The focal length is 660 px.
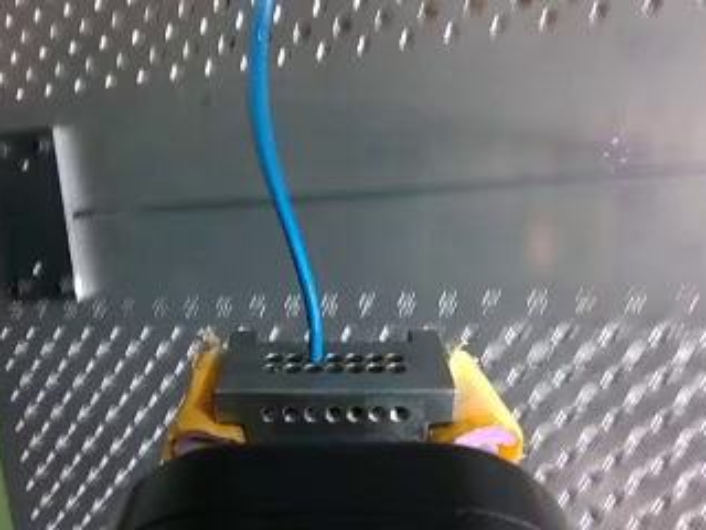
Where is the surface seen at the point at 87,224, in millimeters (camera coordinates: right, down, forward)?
(-149, -23, 368)

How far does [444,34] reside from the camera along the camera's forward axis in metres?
0.299

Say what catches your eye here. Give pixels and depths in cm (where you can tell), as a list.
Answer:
- blue cable (279, 186)
- grey connector block (334, 376): 11.2 cm

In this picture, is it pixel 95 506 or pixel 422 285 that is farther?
pixel 95 506

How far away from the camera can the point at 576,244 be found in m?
0.297

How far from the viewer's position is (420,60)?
30.4cm

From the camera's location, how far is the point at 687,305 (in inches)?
11.34

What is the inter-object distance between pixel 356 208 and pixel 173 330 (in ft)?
0.413

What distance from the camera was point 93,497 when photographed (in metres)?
0.398

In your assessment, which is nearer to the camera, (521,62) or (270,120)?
(521,62)

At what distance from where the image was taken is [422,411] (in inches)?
4.31

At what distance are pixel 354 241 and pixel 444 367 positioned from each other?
213 mm

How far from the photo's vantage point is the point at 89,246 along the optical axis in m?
0.370

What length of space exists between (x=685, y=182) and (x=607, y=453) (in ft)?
0.407

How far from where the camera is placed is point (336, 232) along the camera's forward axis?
0.327 m

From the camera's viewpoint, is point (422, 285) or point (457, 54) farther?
point (422, 285)

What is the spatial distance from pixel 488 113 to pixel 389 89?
0.047 metres

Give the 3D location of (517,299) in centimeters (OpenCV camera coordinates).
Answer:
(7.5, 1.6, 30.7)
